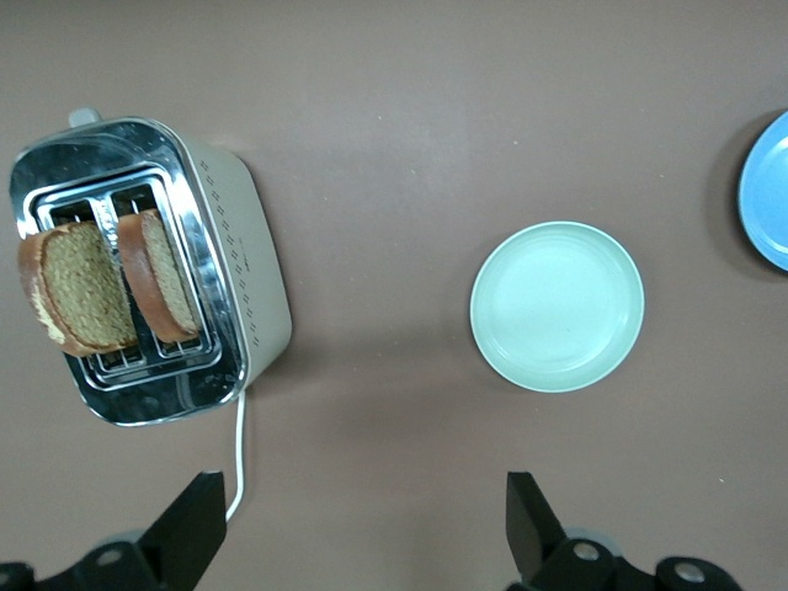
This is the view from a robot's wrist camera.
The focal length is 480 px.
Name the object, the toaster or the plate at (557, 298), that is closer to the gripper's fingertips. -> The toaster
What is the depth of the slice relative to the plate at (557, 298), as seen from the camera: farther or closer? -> Closer
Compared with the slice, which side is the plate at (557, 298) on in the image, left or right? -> Right
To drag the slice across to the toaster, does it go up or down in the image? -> Up
